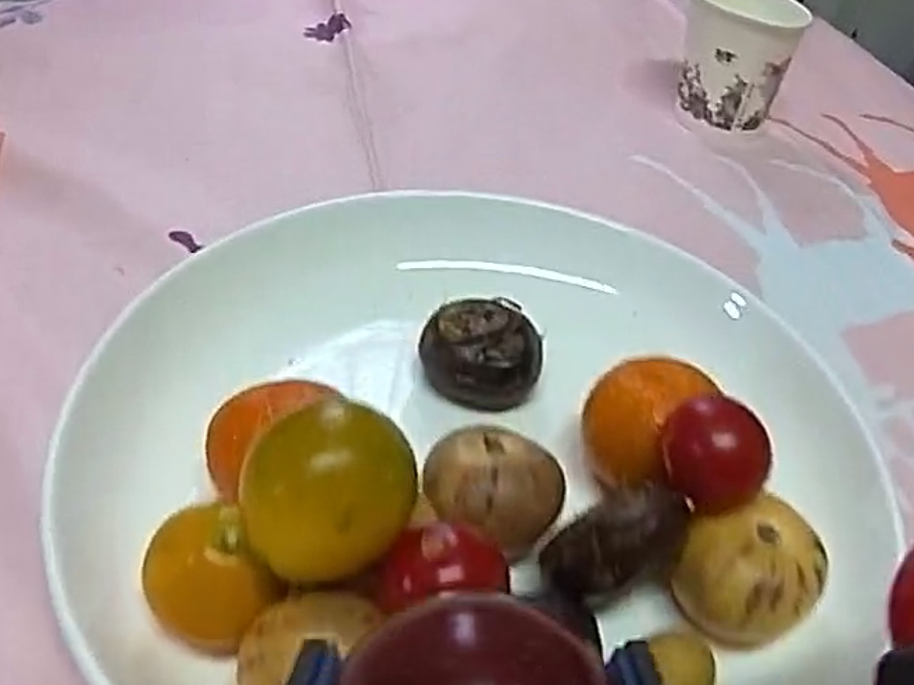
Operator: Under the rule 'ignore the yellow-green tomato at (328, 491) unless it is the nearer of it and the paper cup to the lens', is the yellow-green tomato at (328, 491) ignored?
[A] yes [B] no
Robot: B
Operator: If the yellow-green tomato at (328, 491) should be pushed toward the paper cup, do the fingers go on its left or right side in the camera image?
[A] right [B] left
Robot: B
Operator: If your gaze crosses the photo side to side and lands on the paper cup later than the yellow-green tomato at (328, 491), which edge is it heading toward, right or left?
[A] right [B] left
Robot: A
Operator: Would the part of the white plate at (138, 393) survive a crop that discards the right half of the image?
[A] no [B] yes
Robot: B
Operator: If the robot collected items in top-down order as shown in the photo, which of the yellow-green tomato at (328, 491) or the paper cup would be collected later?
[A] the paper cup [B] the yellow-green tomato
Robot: B
